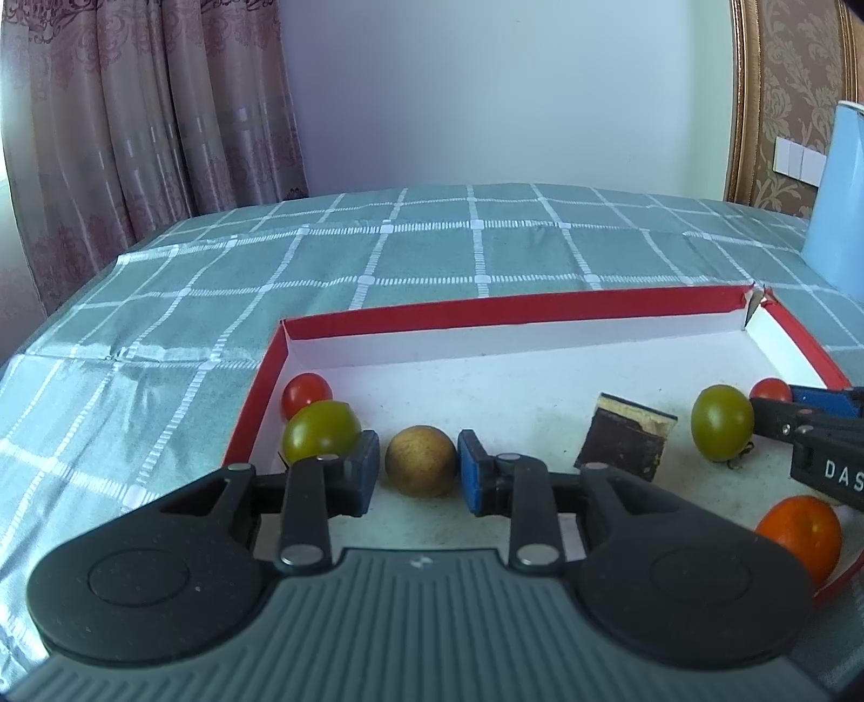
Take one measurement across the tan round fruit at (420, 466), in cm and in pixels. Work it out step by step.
True size ~ 2.9 cm
Edges: (420, 425), (420, 498)
Apparent size = 498 - 425 = 73 px
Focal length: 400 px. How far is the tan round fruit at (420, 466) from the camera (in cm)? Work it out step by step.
Distance from the camera = focal length * true size / apparent size = 400 * 2.9 / 73 = 15.9 cm
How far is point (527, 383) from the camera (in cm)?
21.2
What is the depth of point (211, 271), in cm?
37.4
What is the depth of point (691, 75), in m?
0.671
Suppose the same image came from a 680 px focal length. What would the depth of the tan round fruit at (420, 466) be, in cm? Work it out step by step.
Distance from the camera = focal length * true size / apparent size = 680 * 2.9 / 73 = 27.0 cm
